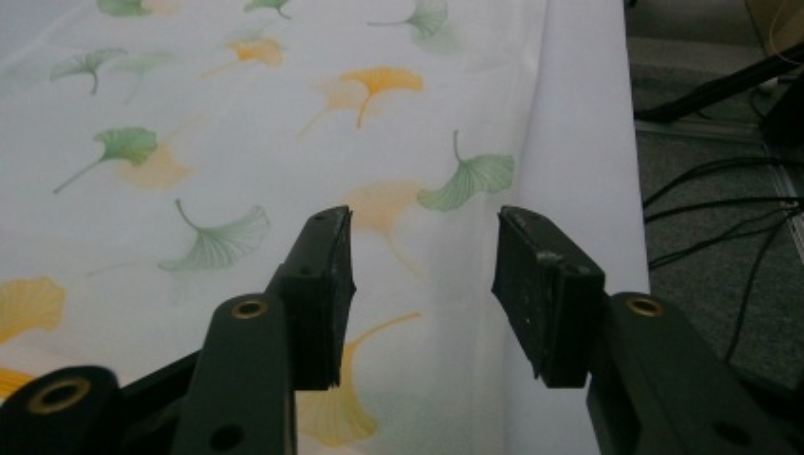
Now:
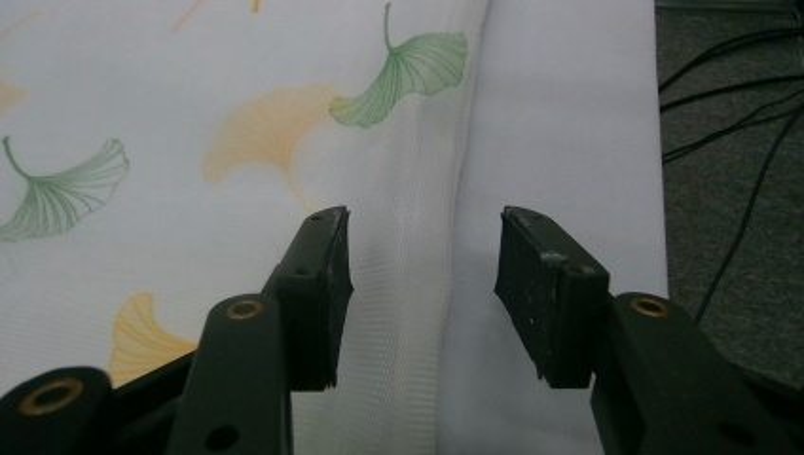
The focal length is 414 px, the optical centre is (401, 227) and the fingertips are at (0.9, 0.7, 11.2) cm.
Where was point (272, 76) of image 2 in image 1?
[373, 172]
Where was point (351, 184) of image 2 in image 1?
[436, 250]
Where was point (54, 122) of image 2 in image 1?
[214, 191]
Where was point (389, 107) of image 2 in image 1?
[464, 199]
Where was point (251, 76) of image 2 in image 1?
[358, 171]
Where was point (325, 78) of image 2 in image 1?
[412, 176]
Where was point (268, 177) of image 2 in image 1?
[374, 241]
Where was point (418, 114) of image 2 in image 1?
[485, 205]
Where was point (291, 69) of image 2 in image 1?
[387, 168]
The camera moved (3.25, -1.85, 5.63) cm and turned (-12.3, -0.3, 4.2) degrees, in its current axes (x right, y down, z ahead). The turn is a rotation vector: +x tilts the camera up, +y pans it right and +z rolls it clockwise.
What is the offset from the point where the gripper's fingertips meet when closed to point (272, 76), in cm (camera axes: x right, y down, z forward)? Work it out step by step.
In image 1: (373, 172)
Lens distortion: small
Without the rotation = (373, 172) rotated by (12.3, 0.3, -4.2) degrees = (366, 80)
Shift in x = 366 - 272 = 94 px
Pixels from centre = 366 - 401 = -35 px
Depth = (focal length · move right - pixels from centre · move ahead) / shift = (414 · 3.25 - (-35) · 5.63) / 94 = (1345.5 - (-197.05)) / 94 = 1542.55 / 94 = 16.4 cm
Right of the camera = (x - centre x) · depth / focal length = (272 - 401) · 16.4 / 414 = -5.1 cm
Down from the camera = (y - centre y) · depth / focal length = (76 - 227) · 16.4 / 414 = -6.0 cm
Offset = (right, down, depth) - fingertips = (-5.1, -6.0, 16.4) - (0.9, 0.7, 11.2) = (-6.0, -6.7, 5.2) cm
Between the fingers? no
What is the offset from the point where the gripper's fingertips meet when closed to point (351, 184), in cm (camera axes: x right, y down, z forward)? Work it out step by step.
In image 1: (436, 250)
Lens distortion: small
Without the rotation = (436, 250) rotated by (12.3, 0.3, -4.2) degrees = (437, 158)
Shift in x = 437 - 351 = 86 px
Pixels from centre = 437 - 401 = 36 px
Depth = (focal length · move right - pixels from centre · move ahead) / shift = (414 · 3.25 - 36 · 5.63) / 86 = (1345.5 - 202.68) / 86 = 1142.82 / 86 = 13.3 cm
Right of the camera = (x - centre x) · depth / focal length = (351 - 401) · 13.3 / 414 = -1.6 cm
Down from the camera = (y - centre y) · depth / focal length = (184 - 227) · 13.3 / 414 = -1.4 cm
Offset = (right, down, depth) - fingertips = (-1.6, -1.4, 13.3) - (0.9, 0.7, 11.2) = (-2.5, -2.1, 2.1) cm
Between the fingers? no
